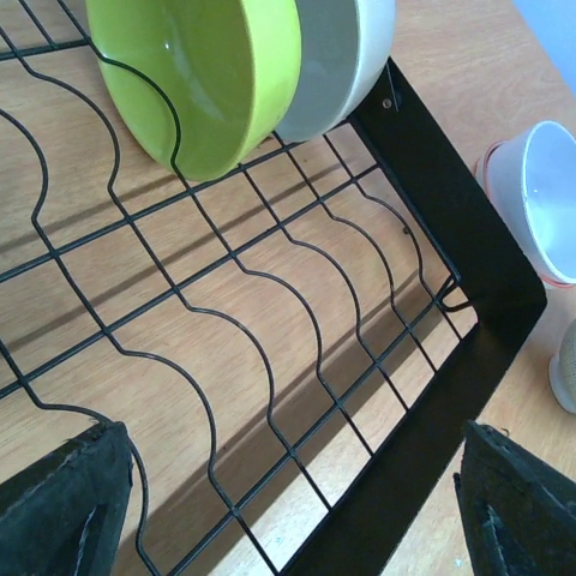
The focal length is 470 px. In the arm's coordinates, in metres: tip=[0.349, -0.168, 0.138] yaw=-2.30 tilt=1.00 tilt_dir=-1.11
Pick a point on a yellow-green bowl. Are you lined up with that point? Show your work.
Yellow-green bowl: at (225, 57)
Spot straight below the gripper: (138, 475)
Error right in the picture ≈ -0.002 m
Error up in the picture ≈ 0.186 m
Picture right, in the arm's axes = (cos(yaw), sin(yaw)) = (cos(-2.30), sin(-2.30)) = (-0.666, -0.746)
Picture up, in the arm's axes = (-sin(yaw), cos(yaw)) = (0.746, -0.666)
Move = error right × picture right + error up × picture up = -0.002 × (-0.666, -0.746) + 0.186 × (0.746, -0.666) = (0.140, -0.122) m
Target = tip + move = (0.349, -0.168) + (0.140, -0.122) = (0.489, -0.290) m
Distance to move = √(0.140² + (-0.122)²) = 0.186 m
Lined up (within 0.02 m)? 0.186 ≥ 0.02, so no
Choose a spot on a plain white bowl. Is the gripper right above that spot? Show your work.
Plain white bowl: at (534, 174)
Spot straight below the gripper: (138, 475)
Error right in the picture ≈ 0.249 m
Error up in the picture ≈ 0.220 m
Picture right, in the arm's axes = (cos(yaw), sin(yaw)) = (cos(-2.30), sin(-2.30)) = (-0.666, -0.746)
Picture up, in the arm's axes = (-sin(yaw), cos(yaw)) = (0.746, -0.666)
Move = error right × picture right + error up × picture up = 0.249 × (-0.666, -0.746) + 0.220 × (0.746, -0.666) = (-0.002, -0.332) m
Target = tip + move = (0.349, -0.168) + (-0.002, -0.332) = (0.347, -0.500) m
Distance to move = √((-0.002)² + (-0.332)²) = 0.332 m
Lined up (within 0.02 m)? 0.332 ≥ 0.02, so no
